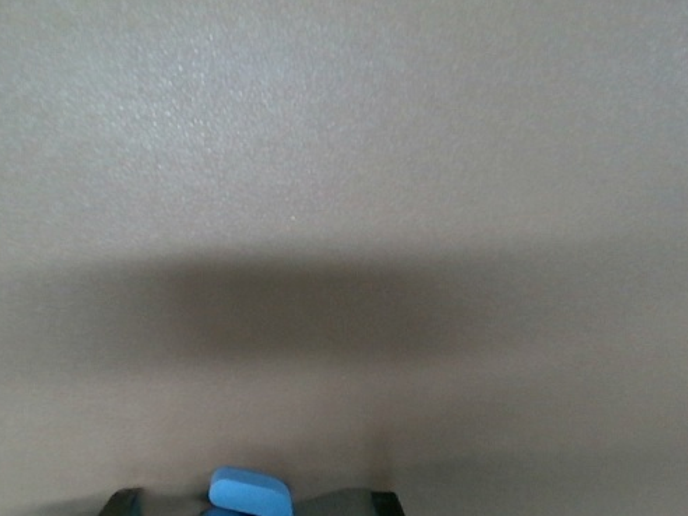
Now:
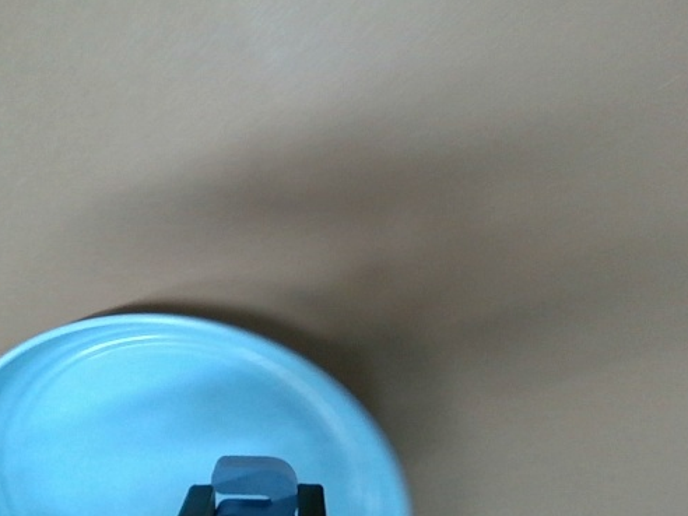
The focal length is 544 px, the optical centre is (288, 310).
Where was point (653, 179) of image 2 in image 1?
out of view
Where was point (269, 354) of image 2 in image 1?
out of view
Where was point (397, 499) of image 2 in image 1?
out of view
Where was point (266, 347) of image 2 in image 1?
out of view
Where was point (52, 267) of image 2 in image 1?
out of view
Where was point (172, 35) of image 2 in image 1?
out of view
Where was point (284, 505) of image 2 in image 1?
moved
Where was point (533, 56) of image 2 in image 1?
out of view
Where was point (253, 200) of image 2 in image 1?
out of view
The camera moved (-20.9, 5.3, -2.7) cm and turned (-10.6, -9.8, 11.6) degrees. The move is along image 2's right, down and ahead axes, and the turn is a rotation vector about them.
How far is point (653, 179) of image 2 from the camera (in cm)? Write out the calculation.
Match in image 1: out of view, so can't triangulate
Estimated depth ~ 18.7 cm
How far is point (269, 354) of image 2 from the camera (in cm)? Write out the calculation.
Match in image 1: out of view, so can't triangulate
Estimated depth ~ 20.4 cm
